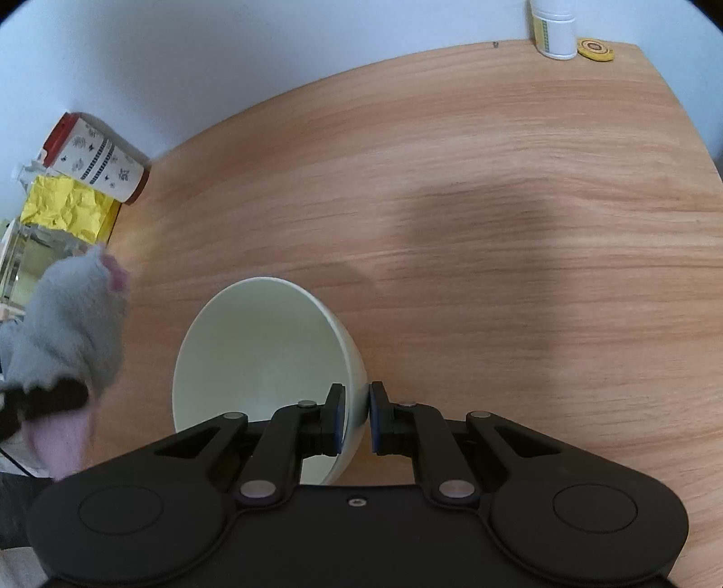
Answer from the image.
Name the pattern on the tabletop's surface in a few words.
Light brown wood grain
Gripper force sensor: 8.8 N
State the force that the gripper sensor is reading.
The gripper force sensor reads 8.8 N.
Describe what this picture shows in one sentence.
A black gripper holds the rim of a pale bowl over a wooden table, with a grey and pink plush item on the left and some containers near the table's far edge.
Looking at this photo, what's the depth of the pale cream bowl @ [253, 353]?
174 millimetres
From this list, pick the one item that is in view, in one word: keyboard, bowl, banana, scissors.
Bowl
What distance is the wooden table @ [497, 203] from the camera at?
191 millimetres
